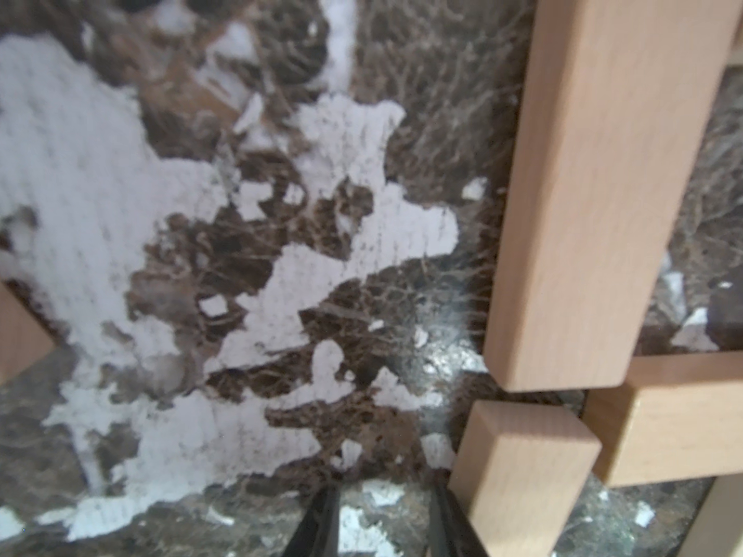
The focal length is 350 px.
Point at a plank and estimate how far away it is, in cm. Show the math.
Location: (527, 453)
Edges: (454, 465), (566, 518)
Size in pixels = sqrt((566 - 454)^2 + (518 - 465)^2) = 124 px
Physical size ≈ 3.2 cm
Distance from the camera = focal length * physical size / size in pixels = 350 * 3.2 / 124 = 9.0 cm
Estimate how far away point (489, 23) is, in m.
0.06
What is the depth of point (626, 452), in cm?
8.8
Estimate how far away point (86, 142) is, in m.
0.06
